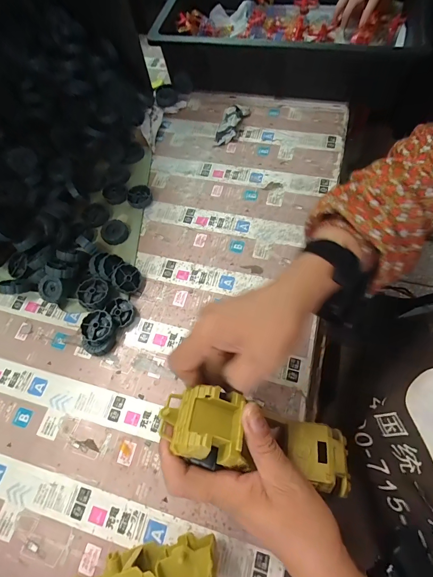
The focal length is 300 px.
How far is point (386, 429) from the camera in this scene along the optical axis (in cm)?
28.1

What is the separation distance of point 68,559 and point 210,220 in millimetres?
424

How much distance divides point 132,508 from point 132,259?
0.301 meters

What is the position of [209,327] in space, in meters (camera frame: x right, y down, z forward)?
(-0.006, 0.031, 0.237)

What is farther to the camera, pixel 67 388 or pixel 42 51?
pixel 42 51

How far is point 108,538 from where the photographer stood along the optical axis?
301mm

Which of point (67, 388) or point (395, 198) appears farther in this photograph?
point (67, 388)

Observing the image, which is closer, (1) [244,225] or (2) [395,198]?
(2) [395,198]

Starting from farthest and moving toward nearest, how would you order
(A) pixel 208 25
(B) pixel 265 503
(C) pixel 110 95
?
(A) pixel 208 25 > (C) pixel 110 95 > (B) pixel 265 503

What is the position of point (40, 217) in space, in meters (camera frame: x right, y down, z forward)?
(-0.251, -0.102, 0.431)

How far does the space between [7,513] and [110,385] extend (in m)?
0.157

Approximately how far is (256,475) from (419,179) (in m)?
0.287

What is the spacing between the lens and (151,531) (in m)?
0.302

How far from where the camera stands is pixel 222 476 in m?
0.233

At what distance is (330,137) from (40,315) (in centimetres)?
51.4

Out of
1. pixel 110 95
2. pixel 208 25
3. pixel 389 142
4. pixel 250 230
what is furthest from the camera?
pixel 389 142

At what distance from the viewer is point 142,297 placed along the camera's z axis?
41.3 cm

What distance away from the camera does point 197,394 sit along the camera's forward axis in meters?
0.248

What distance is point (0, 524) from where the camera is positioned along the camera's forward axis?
31.3cm

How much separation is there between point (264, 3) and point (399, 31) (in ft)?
0.839

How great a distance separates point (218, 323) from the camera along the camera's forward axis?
0.235 meters

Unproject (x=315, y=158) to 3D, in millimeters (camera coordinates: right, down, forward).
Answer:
(157, -207, 478)

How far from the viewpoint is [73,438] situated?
34.3 cm
